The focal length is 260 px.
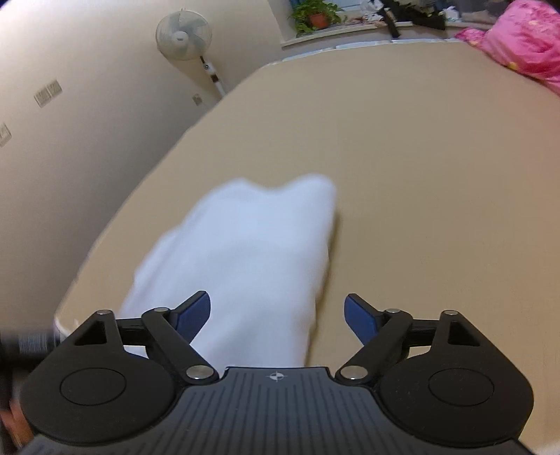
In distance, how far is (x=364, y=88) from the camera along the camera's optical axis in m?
0.611

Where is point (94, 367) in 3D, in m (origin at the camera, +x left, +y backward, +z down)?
(0.047, -0.050, 0.034)

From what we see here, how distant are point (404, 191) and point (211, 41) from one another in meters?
1.970

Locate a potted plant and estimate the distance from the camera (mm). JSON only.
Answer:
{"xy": [315, 15], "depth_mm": 1507}

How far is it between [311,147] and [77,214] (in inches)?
53.27

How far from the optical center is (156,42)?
137.2 centimetres

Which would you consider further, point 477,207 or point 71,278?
point 71,278

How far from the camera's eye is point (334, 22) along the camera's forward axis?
154.2cm

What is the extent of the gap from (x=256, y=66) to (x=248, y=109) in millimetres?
1289

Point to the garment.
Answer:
[244, 252]

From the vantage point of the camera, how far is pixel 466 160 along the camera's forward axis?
329 mm

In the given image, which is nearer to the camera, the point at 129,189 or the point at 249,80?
the point at 249,80

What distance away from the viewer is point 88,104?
109.7 cm

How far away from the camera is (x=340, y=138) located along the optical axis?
47.5 centimetres

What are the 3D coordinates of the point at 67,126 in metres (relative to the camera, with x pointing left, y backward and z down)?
(1.166, -1.017, -0.608)

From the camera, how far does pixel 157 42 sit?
1.349 meters

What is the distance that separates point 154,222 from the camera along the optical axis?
1.679 ft

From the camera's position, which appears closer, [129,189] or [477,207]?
[477,207]

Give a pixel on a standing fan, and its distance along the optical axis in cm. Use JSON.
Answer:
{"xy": [184, 33], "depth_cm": 131.0}

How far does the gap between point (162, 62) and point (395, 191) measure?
6.299 feet
